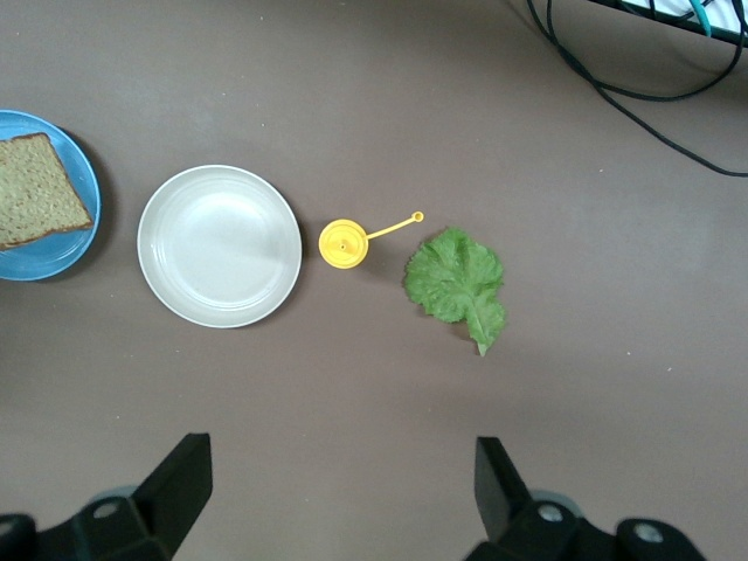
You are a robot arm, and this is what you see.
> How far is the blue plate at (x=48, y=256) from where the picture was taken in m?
0.557 m
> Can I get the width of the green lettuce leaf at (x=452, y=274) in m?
0.144 m
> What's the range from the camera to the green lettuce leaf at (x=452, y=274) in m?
0.577 m
